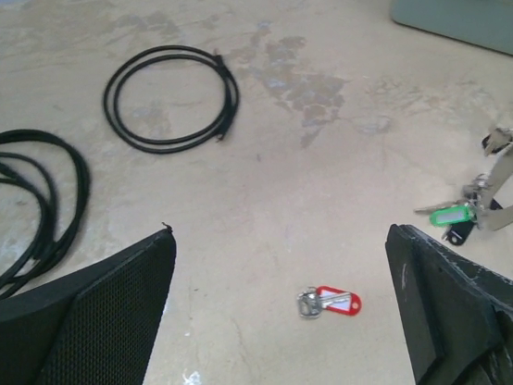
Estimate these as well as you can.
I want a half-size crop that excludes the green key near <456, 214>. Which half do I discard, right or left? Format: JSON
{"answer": "right"}

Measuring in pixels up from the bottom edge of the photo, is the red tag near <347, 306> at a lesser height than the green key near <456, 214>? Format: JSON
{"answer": "yes"}

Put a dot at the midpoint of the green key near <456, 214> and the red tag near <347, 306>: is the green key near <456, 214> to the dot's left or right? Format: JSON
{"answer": "right"}

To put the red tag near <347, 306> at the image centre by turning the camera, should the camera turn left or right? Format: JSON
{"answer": "right"}

